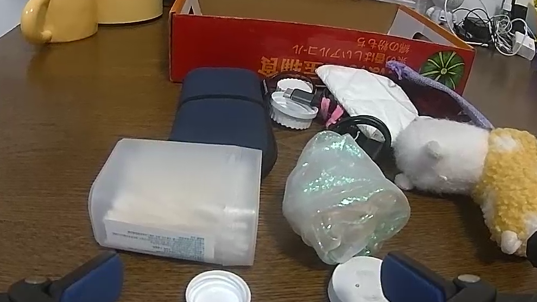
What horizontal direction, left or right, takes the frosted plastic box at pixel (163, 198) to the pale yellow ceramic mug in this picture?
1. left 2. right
1
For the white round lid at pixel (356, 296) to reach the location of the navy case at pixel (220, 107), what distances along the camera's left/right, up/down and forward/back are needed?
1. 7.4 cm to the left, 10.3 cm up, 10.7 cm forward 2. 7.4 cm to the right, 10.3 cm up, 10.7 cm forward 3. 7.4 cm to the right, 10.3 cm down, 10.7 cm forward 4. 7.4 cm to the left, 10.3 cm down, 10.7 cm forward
1
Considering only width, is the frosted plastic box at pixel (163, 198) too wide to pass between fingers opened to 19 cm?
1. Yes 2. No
2
